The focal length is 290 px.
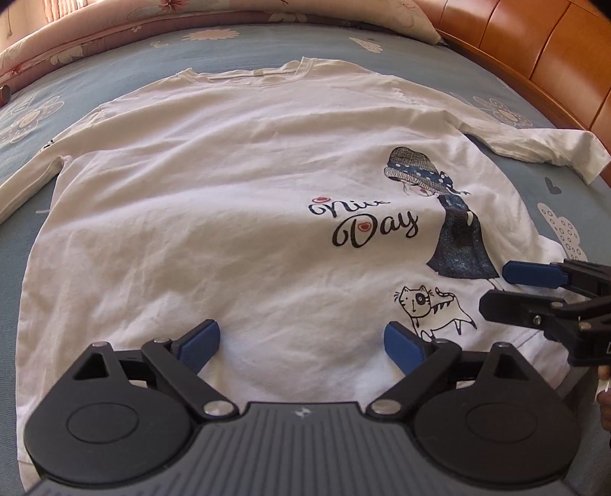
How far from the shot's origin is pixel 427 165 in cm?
25.2

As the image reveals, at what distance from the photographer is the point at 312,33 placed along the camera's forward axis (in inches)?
22.13

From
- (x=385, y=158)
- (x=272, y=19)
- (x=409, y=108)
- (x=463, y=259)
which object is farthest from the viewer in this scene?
(x=272, y=19)

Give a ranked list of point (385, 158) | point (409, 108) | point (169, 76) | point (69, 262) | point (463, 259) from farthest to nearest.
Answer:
point (169, 76)
point (409, 108)
point (385, 158)
point (463, 259)
point (69, 262)

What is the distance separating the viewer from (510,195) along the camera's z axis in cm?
24.4

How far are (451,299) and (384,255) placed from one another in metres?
0.06

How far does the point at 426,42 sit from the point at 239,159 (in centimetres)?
100.1

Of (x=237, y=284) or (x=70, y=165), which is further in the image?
(x=70, y=165)

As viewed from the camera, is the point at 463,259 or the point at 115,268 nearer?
the point at 115,268

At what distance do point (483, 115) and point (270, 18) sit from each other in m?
0.70

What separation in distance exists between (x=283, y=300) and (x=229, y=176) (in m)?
0.12

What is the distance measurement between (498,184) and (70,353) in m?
0.40

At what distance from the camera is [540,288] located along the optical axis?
0.17 m

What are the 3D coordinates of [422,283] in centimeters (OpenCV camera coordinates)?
(8.0, 1.7, 17.7)

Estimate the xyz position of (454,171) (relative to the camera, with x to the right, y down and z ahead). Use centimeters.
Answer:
(15.6, -8.8, 25.2)

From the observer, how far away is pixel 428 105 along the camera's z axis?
34.0 cm

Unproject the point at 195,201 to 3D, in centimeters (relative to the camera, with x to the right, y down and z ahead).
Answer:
(-7.9, -4.1, 19.6)

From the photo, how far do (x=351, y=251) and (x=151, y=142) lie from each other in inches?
8.44

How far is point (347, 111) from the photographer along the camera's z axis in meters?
0.29

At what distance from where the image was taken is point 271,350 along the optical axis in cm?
14.6

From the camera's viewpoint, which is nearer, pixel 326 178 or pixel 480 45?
pixel 326 178

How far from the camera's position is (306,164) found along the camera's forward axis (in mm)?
232

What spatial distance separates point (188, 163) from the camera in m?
0.22
